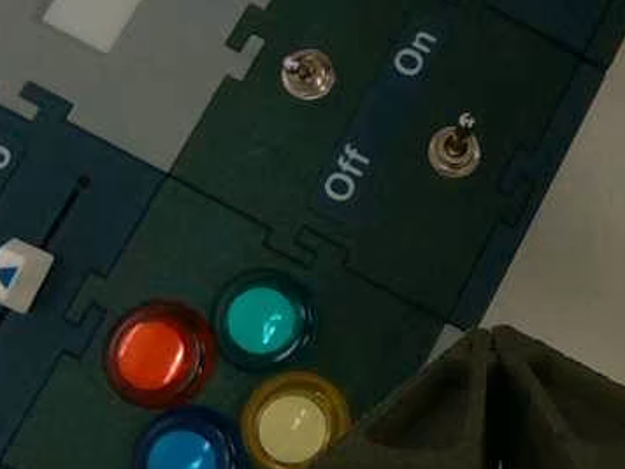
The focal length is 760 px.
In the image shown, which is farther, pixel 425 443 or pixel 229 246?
pixel 229 246

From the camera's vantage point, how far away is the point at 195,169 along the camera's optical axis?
25.3 centimetres

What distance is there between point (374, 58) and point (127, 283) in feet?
0.351

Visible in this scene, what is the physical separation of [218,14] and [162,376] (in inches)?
4.64

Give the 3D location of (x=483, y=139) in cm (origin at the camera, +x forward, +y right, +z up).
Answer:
(24.6, 5.7, 3.1)

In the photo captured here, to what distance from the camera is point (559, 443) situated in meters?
0.088

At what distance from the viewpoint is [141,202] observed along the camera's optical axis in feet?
0.833

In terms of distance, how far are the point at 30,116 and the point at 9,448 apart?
0.339ft

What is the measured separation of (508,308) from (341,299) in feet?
0.362

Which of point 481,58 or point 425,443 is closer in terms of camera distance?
point 425,443

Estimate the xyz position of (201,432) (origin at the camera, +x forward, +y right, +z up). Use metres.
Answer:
(0.240, -0.032, -0.060)

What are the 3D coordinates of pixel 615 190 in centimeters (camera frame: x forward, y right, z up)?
(32.6, 13.6, 2.0)

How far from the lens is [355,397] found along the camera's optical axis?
9.53 inches

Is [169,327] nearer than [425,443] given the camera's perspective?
No

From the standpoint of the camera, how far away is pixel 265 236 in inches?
9.81

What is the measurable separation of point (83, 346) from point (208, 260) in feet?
0.150

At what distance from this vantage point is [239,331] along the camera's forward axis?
0.786ft

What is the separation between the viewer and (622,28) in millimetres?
245

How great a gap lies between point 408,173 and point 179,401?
0.101m

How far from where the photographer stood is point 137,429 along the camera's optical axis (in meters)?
0.247

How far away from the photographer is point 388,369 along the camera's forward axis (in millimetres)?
242
